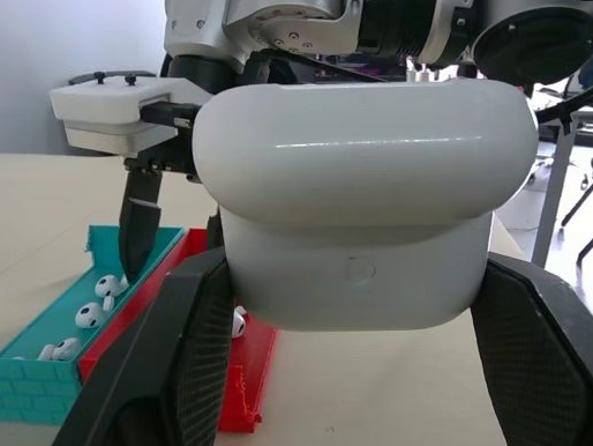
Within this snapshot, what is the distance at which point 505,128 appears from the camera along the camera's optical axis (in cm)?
6.8

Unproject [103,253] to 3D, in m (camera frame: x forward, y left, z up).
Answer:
(0.378, 0.157, -0.025)

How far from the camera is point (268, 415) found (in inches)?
9.02

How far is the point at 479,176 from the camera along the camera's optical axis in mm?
68

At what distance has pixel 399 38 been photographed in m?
0.231

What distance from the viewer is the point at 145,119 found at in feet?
0.677

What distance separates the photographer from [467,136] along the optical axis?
0.068m

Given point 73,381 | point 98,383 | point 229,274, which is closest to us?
point 98,383

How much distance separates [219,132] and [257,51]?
0.192 meters

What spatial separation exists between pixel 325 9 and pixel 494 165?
0.175m

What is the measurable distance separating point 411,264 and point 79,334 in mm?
277

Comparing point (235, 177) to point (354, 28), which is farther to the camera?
point (354, 28)

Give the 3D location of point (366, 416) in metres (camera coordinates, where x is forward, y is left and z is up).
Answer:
(0.227, -0.035, -0.099)

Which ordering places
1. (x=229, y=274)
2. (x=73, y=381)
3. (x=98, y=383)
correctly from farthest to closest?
(x=73, y=381) > (x=229, y=274) > (x=98, y=383)

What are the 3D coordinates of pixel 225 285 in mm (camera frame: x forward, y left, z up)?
(88, 13, -12)

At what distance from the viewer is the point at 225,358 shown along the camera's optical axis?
0.086 meters

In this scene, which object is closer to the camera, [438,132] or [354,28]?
[438,132]

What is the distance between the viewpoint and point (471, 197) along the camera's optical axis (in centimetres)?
7.0

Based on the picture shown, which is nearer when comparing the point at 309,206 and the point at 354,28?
the point at 309,206

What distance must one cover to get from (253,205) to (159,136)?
17.2 centimetres

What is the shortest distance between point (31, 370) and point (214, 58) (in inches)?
6.81

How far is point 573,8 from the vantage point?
0.201m

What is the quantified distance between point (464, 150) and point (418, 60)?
0.646 feet
